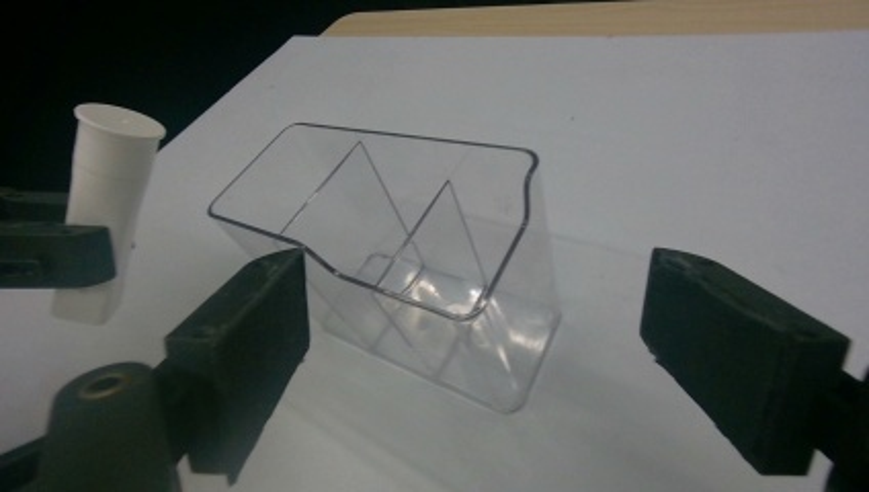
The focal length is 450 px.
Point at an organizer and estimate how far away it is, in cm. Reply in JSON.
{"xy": [410, 214], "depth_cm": 22.8}
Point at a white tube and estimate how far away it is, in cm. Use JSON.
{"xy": [119, 136], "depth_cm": 15.7}
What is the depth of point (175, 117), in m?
0.614
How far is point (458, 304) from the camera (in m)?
0.242
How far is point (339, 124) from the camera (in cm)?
41.1
